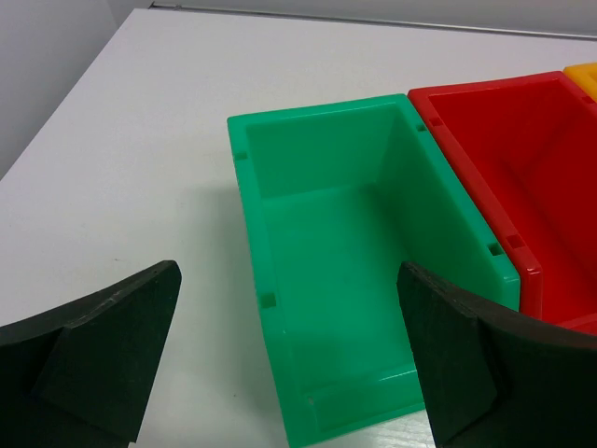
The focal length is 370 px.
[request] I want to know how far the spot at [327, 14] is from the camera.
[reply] 498 mm.
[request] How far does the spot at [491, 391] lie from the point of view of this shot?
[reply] 78 mm.
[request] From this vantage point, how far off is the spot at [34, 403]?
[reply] 70 mm.
